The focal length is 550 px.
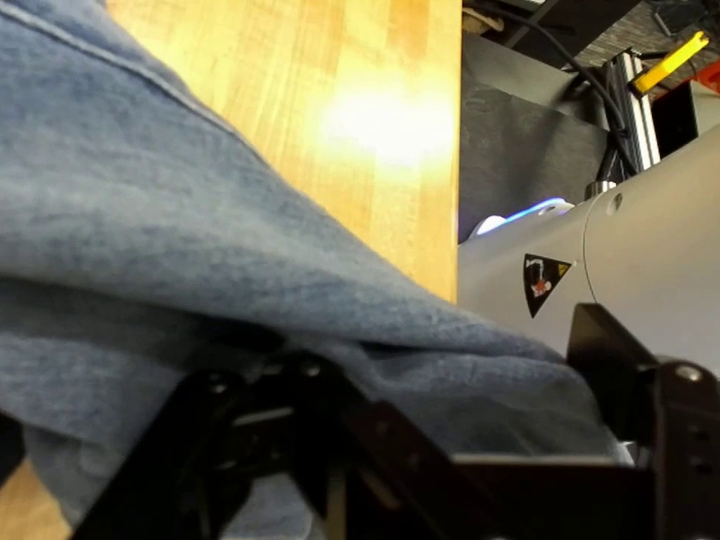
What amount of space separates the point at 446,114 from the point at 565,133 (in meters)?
0.280

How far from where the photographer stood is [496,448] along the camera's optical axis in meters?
0.140

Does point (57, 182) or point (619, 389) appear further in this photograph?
point (619, 389)

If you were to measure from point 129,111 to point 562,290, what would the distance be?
235mm

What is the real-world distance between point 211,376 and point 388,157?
191mm

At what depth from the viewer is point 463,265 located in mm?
374

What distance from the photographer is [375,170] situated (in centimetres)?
27.4

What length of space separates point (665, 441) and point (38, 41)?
0.404 feet

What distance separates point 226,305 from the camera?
0.326ft

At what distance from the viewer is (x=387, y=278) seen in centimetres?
12.4

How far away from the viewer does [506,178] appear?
475mm

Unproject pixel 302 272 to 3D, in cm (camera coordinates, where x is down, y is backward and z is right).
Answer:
(0.0, -10.6, -1.1)

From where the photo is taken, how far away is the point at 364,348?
0.127 metres

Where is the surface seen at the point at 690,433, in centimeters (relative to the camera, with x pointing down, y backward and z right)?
(2.8, -9.2, 5.6)

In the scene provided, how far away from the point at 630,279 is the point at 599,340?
0.401 feet

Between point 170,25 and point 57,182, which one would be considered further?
point 170,25

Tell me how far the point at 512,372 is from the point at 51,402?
0.331ft

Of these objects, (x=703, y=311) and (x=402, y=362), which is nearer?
(x=402, y=362)

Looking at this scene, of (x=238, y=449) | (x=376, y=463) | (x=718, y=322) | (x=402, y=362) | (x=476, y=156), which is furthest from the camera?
(x=476, y=156)

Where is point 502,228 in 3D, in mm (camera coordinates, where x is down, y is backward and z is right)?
(-28, -371, 97)

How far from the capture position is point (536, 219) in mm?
340

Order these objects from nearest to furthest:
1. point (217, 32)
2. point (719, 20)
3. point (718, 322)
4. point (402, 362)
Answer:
point (402, 362)
point (718, 322)
point (217, 32)
point (719, 20)

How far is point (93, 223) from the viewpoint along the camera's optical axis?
85 millimetres
